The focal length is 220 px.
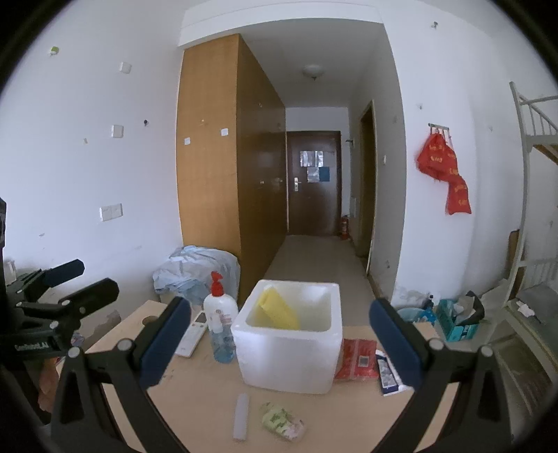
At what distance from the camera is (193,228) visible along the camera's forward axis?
70.88 inches

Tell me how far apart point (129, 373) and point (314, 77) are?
3.168 metres

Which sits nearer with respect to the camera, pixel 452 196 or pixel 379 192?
pixel 452 196

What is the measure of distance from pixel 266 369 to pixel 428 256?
1.587 meters

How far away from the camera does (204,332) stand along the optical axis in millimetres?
512

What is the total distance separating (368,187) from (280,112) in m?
1.936

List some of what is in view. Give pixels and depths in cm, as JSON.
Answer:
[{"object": "worktop", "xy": [195, 397], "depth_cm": 30.9}, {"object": "foam box", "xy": [289, 343], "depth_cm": 29.2}, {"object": "soft green packet", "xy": [281, 421], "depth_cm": 25.4}]

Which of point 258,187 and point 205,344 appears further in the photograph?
point 258,187

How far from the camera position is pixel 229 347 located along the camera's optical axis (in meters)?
0.422

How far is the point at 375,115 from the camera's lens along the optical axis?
72.12 inches

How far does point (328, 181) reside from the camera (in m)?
3.847

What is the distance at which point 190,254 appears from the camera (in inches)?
66.22

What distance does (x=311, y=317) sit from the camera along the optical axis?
0.454 meters

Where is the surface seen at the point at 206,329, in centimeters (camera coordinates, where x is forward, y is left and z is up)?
(52.7, 20.0, -25.4)

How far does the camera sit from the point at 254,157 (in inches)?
79.47

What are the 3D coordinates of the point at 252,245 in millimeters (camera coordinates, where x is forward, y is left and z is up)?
(2079, 265, -79)

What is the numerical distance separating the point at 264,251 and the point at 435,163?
1.996 m
